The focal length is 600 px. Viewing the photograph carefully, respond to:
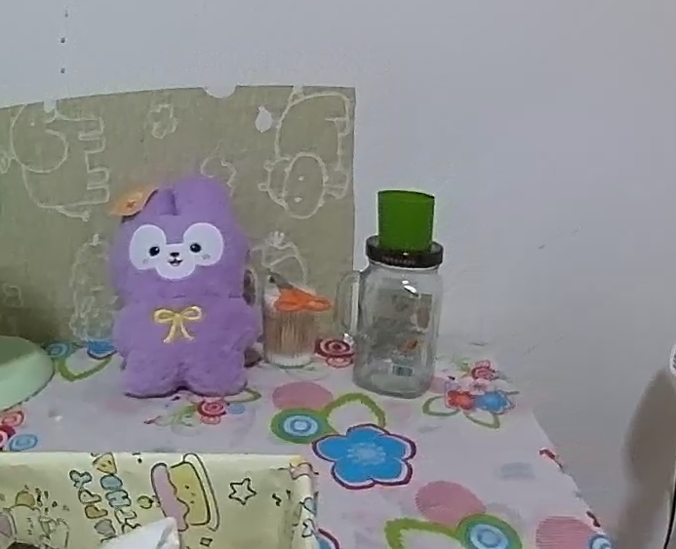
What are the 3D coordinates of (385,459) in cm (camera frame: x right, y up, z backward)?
(4.1, -14.3, -46.3)

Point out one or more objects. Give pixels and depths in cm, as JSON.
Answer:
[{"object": "purple plush toy", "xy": [181, 289], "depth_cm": 53.7}]

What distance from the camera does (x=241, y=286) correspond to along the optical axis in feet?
1.88

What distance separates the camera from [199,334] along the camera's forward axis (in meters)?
0.53

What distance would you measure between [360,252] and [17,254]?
38.7 cm

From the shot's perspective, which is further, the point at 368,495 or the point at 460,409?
the point at 460,409

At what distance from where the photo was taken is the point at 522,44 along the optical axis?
0.63 metres

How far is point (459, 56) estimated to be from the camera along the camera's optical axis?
0.63 m

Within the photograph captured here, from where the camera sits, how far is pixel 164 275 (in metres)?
0.54

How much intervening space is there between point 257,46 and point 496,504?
48.0 cm

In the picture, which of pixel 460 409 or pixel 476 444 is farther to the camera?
pixel 460 409

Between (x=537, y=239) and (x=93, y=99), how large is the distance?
0.52 metres

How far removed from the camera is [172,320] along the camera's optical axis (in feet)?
1.73

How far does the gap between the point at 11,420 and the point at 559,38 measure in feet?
2.35

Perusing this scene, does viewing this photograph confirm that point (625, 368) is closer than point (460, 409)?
No

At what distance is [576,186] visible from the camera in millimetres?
684

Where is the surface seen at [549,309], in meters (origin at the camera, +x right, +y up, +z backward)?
(0.266, -0.030, -0.723)

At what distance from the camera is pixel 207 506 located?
287 mm
